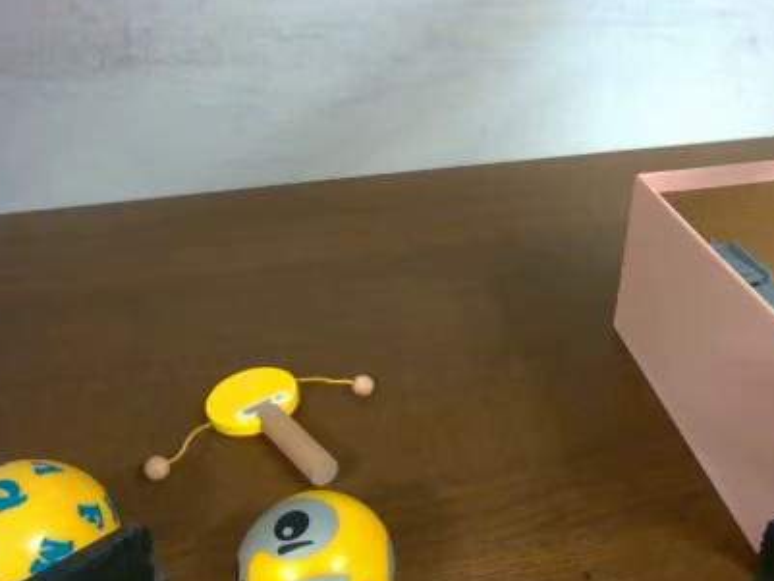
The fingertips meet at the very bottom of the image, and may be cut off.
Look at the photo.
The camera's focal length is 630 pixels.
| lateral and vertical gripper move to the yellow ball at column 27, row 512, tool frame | left by 157 millimeters, down by 84 millimeters |
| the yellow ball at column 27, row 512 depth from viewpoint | 223 millimeters |
